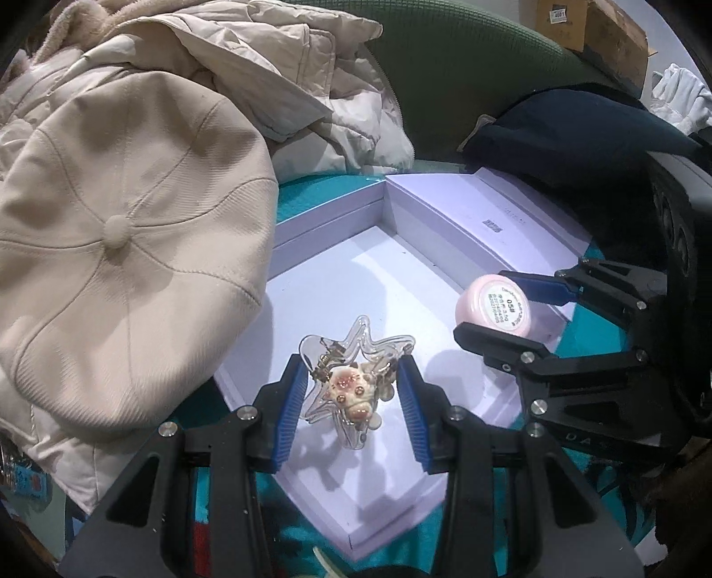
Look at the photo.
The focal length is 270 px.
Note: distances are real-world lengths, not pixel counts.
how far is it the point at column 217, row 203 to the point at column 183, row 274
Reply in plain English.
About 5 centimetres.
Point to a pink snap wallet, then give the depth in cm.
I can't answer that: there isn't a pink snap wallet in the photo.
Find a beige cap and give the pixel.
column 125, row 249
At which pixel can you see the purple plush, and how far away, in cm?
No purple plush in view, so I can't say.
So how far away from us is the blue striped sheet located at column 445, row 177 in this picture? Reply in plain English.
I can't spot any blue striped sheet.
Where in the image do you see an open lilac box, and how far from the camera (in cm)?
column 338, row 284, 25 centimetres
Tell me the distance between the camera and the point at column 455, row 87. Reply in plain English.
Close to 35 centimetres.
